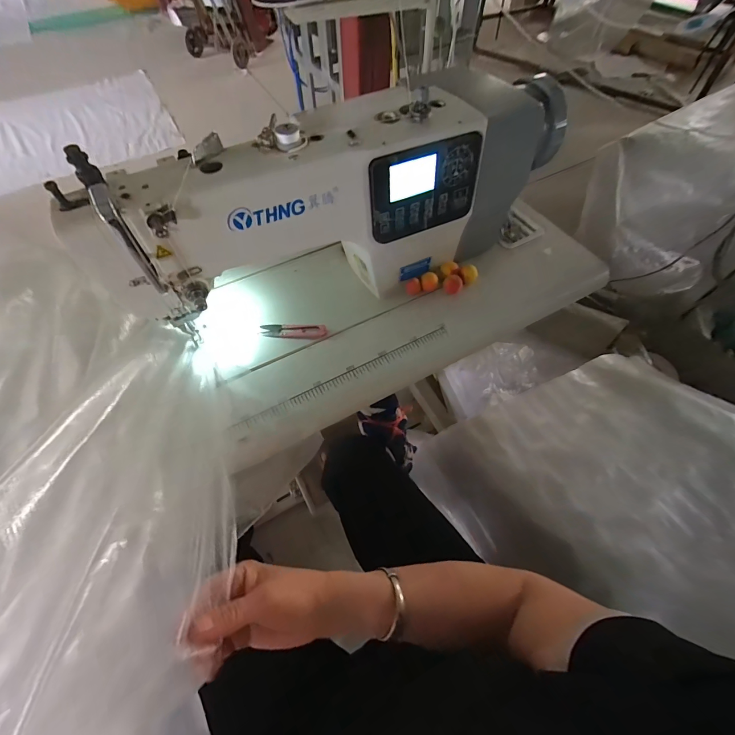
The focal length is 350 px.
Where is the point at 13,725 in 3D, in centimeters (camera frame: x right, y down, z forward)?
(-21.5, 21.7, 21.6)

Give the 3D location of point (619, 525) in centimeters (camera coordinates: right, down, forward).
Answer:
(43.2, 27.1, 60.9)

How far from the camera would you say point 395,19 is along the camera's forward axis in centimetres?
78.9

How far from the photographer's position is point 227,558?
1.053 feet

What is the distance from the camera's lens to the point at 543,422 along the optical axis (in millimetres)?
765

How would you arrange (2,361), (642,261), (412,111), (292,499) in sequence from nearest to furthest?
(412,111), (2,361), (292,499), (642,261)

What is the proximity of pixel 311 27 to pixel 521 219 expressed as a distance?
1428 mm

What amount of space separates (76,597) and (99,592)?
14mm

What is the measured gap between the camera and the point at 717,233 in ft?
3.295

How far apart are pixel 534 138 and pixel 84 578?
659 millimetres

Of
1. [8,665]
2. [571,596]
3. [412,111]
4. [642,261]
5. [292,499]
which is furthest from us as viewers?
[642,261]

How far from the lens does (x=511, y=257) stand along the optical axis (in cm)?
59.7

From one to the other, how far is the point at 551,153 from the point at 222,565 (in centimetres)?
64.5

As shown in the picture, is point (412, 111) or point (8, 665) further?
point (412, 111)

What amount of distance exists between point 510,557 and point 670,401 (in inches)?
18.36

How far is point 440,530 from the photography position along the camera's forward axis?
22.17 inches

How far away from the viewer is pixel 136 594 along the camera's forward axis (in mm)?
280

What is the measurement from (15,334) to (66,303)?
69 millimetres

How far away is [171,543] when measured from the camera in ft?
1.010

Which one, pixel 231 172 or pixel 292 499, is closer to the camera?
pixel 231 172

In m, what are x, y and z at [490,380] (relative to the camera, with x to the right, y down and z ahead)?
(0.344, 0.037, 0.989)

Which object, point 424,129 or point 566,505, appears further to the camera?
point 566,505

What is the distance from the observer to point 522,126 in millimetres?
470
